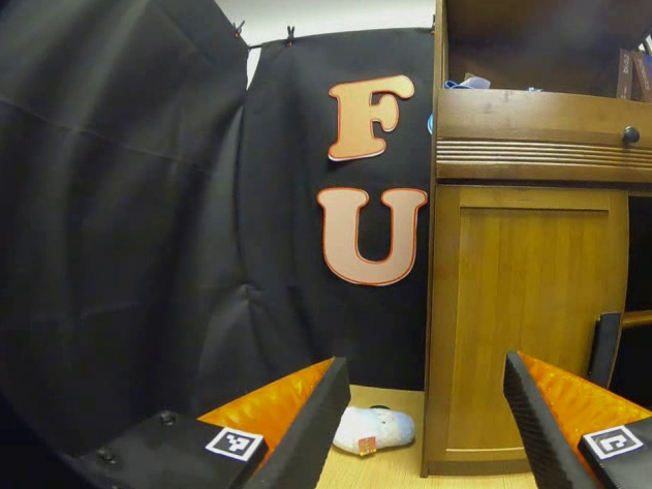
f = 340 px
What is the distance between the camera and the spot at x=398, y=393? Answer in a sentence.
The range from the camera to the spot at x=398, y=393 is 97.6 cm.
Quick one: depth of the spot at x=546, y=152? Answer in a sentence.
The photo places the spot at x=546, y=152 at a depth of 34.7 cm.
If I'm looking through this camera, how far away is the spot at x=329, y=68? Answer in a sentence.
In this image, the depth of the spot at x=329, y=68 is roughly 105.5 cm.
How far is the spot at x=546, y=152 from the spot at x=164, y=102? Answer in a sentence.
The estimated distance from the spot at x=164, y=102 to the spot at x=546, y=152 is 87.2 cm.
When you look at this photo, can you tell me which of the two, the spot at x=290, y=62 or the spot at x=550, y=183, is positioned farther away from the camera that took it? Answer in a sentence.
As for the spot at x=290, y=62 and the spot at x=550, y=183, the farther away is the spot at x=290, y=62.
